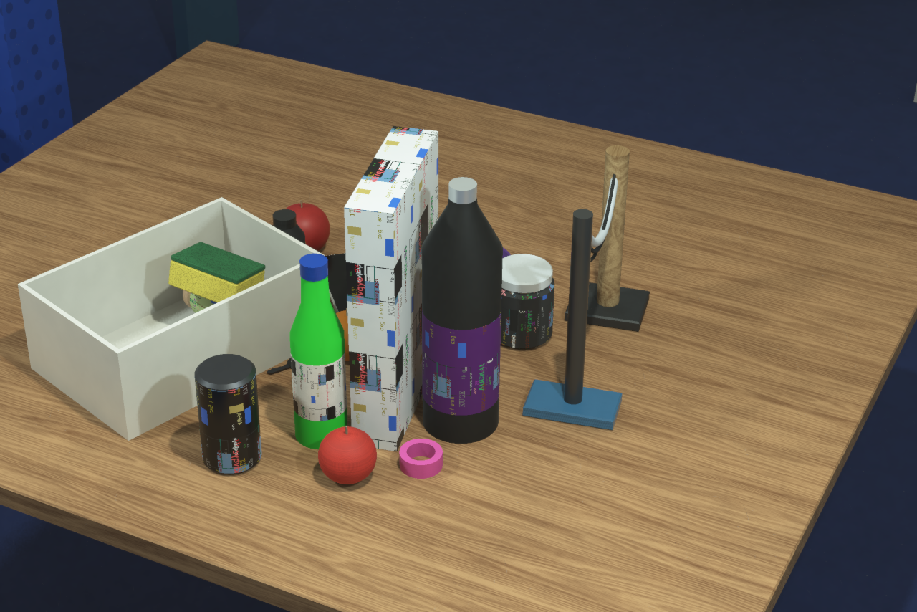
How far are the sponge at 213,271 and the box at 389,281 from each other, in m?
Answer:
~0.32m
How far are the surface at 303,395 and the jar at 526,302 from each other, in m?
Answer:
~0.32m
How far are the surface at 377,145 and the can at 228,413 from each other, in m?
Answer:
~0.81m
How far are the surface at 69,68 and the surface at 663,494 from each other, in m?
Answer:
~2.76m
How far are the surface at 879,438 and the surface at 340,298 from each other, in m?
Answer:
~1.21m
